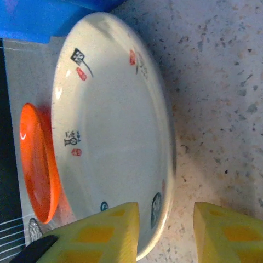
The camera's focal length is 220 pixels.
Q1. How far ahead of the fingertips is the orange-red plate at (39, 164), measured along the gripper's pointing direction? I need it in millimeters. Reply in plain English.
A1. Approx. 174 millimeters.

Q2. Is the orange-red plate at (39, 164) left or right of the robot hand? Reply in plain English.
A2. Left, judging by the image.

